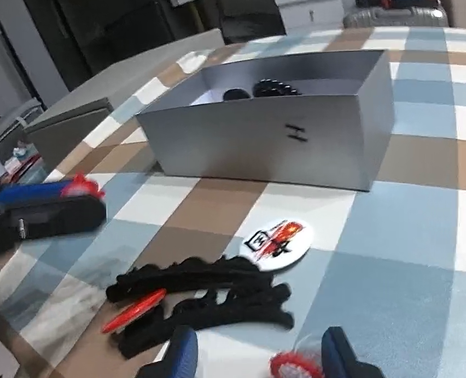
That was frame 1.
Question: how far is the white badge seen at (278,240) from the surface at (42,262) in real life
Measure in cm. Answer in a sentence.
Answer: They're about 22.2 cm apart.

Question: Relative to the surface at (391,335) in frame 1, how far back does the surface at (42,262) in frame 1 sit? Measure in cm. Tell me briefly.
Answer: Around 14.8 cm deeper.

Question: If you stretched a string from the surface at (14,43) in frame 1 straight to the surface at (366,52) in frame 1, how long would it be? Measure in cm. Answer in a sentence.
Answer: It comes to 334.3 cm.

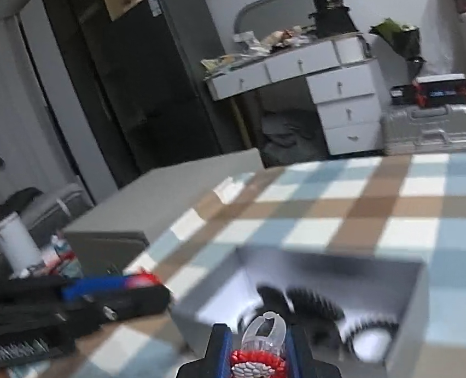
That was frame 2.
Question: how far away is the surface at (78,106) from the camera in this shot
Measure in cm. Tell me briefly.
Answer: Roughly 275.3 cm.

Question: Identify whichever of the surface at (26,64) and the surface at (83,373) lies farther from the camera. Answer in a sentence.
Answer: That would be the surface at (26,64).

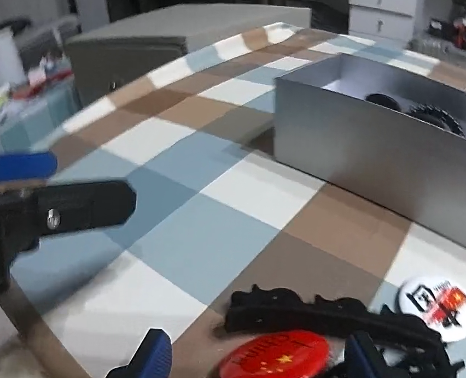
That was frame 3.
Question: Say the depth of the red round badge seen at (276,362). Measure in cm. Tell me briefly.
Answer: 10.6 cm, roughly.

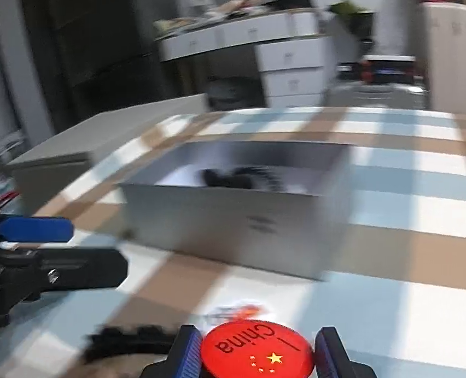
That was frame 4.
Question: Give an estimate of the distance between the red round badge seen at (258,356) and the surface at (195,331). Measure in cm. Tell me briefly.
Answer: Roughly 2.4 cm in a straight line.

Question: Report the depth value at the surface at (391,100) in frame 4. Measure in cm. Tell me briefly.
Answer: Looks like 133.4 cm.

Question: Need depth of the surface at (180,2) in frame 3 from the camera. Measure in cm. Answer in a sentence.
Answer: It's 202.5 cm away.

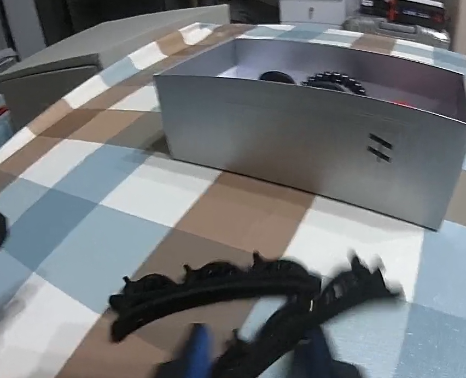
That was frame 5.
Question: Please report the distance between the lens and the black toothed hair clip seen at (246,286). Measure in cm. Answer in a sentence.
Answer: I'd say 13.7 cm.

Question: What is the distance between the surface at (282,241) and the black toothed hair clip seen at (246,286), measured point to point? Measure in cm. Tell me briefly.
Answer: Estimated: 3.6 cm.

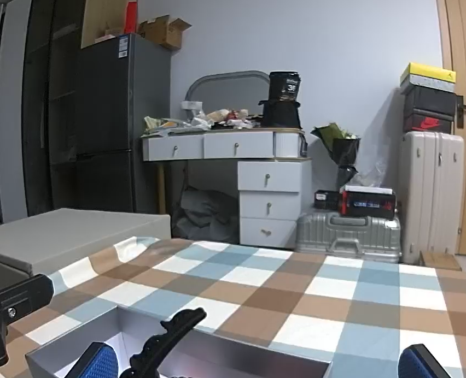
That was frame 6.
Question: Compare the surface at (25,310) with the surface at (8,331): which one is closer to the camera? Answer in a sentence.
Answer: The surface at (25,310) is closer.

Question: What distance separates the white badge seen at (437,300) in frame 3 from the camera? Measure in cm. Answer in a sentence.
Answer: It's roughly 13.2 cm from the lens.

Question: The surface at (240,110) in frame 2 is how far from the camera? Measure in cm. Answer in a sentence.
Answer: I'd estimate 217.0 cm.

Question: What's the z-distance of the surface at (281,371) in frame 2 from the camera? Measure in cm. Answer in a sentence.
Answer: I'd say 10.4 cm.

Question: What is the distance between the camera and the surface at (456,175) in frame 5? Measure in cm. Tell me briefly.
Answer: Roughly 13.3 cm from the viewpoint.

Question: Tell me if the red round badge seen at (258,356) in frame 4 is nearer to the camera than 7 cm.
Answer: no

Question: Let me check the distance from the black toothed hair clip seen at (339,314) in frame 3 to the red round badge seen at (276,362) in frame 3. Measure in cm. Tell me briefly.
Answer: About 3.7 cm, straight-line.

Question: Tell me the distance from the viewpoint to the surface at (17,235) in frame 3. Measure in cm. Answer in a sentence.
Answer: The surface at (17,235) in frame 3 sits about 8.6 cm away.

